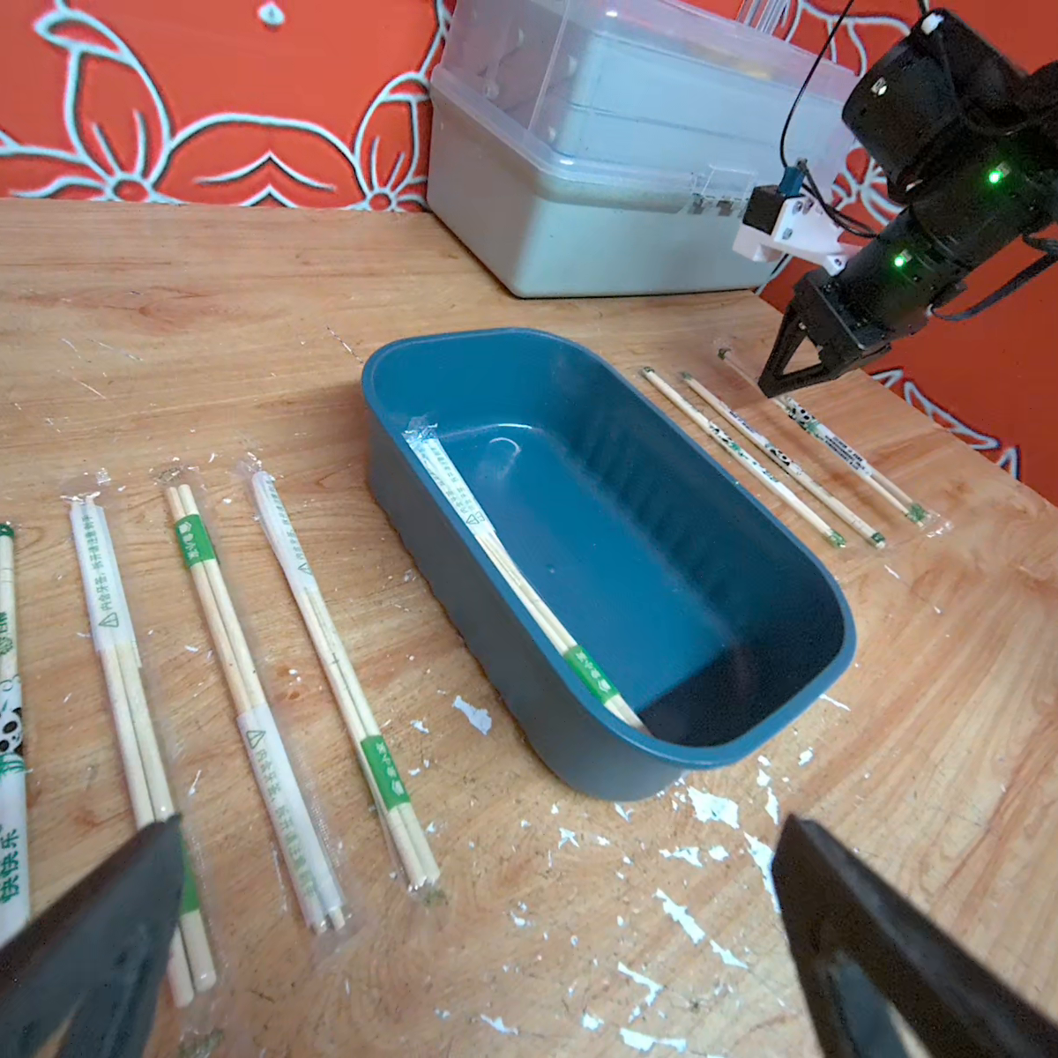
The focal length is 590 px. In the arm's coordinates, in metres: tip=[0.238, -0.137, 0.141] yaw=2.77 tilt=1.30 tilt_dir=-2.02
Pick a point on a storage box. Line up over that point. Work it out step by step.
Storage box: at (671, 551)
Spot straight below the gripper: (368, 1011)
Offset right in the picture ≈ 0.147 m
Offset up in the picture ≈ 0.198 m
Picture right, in the arm's axes = (cos(yaw), sin(yaw)) = (cos(2.77), sin(2.77)) = (-0.932, 0.363)
Picture up, in the arm's axes = (-sin(yaw), cos(yaw)) = (-0.363, -0.932)
Move = offset right × picture right + offset up × picture up = 0.147 × (-0.932, 0.363) + 0.198 × (-0.363, -0.932) = (-0.209, -0.131) m
New position = tip + move = (0.238, -0.137) + (-0.209, -0.131) = (0.029, -0.268) m
Length of the move = √((-0.209)² + (-0.131)²) = 0.247 m
Lined up before the move (within 0.02 m)? 0.247 ≥ 0.02, so no
